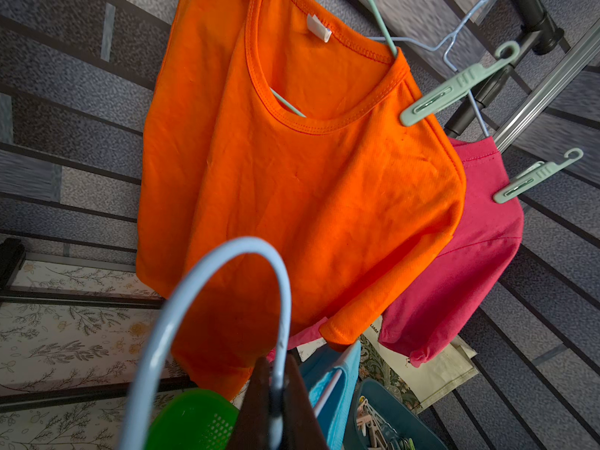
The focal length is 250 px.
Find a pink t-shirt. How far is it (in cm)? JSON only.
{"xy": [426, 316], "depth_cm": 36.3}
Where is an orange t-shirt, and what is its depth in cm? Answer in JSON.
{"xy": [346, 186], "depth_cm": 23.1}
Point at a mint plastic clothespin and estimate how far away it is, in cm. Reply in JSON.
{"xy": [451, 91], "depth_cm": 18.9}
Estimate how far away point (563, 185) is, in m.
0.568
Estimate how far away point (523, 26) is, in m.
0.319
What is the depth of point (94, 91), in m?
0.401
